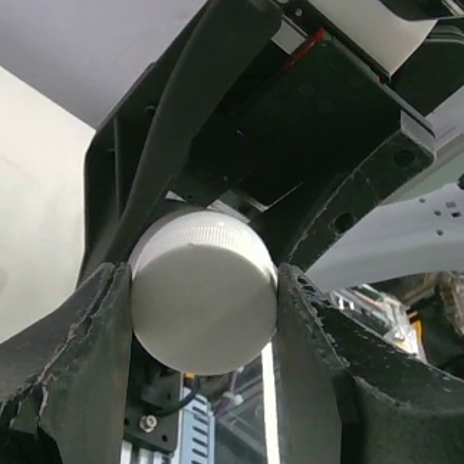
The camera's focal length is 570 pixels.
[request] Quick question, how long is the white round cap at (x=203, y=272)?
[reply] About 4.3 cm.
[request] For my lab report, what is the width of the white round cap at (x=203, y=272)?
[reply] About 3.0 cm.
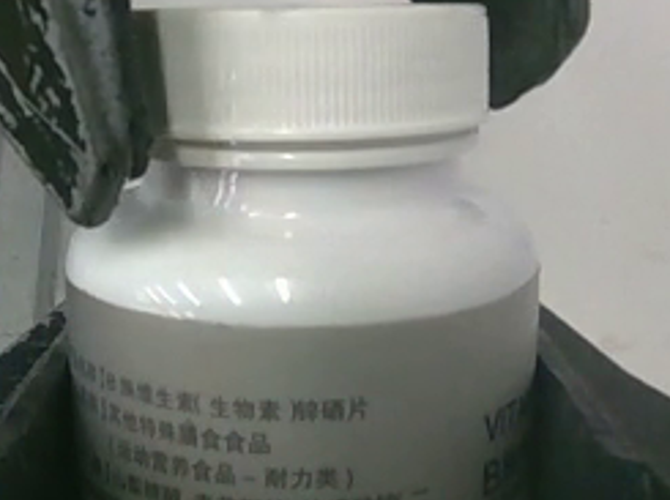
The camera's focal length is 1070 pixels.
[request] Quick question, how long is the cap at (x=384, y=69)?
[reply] About 3.2 cm.
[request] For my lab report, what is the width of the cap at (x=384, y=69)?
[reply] About 1.2 cm.
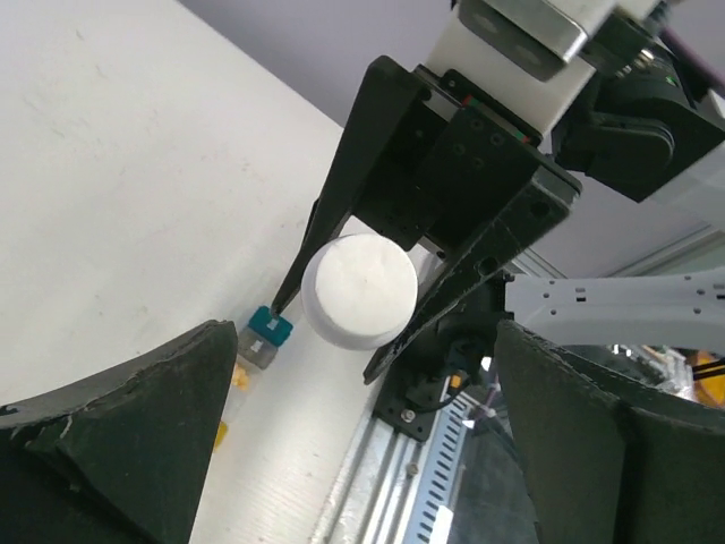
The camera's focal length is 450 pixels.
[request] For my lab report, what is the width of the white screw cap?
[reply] About 4.3 cm.
